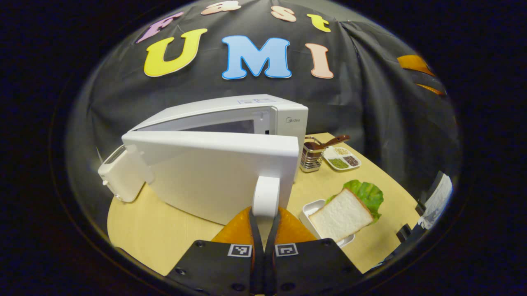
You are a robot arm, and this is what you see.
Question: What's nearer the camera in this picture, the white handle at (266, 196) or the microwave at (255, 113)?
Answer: the white handle

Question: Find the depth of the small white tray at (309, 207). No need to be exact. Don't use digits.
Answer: thirty centimetres

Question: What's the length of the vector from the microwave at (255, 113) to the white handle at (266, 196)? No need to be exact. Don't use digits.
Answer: twenty-one centimetres

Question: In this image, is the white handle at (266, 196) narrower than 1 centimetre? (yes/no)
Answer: no

